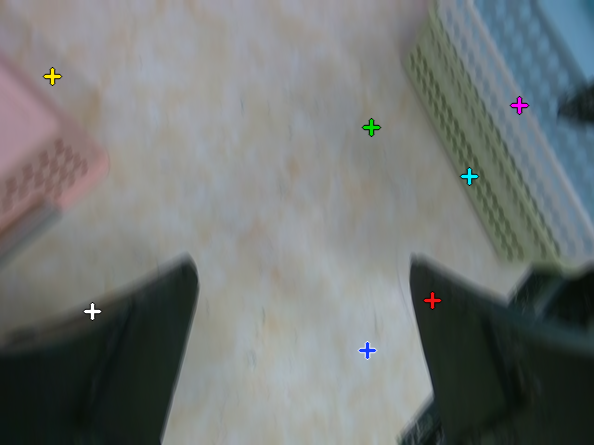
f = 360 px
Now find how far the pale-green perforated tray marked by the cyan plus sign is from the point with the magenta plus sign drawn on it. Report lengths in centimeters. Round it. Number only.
11
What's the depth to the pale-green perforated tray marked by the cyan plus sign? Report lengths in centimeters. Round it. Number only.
40
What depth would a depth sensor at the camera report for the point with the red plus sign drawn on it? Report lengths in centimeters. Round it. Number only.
12
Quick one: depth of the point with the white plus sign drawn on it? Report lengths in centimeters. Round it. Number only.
9
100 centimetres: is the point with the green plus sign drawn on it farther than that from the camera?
no
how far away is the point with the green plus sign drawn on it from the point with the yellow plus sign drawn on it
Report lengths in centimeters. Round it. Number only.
33
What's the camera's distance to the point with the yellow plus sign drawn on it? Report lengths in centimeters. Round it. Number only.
34
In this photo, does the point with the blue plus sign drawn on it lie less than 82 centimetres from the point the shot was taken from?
yes
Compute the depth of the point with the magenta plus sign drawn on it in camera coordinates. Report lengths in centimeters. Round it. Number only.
30
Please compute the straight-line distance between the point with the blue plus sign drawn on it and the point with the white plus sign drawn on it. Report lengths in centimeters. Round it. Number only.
32
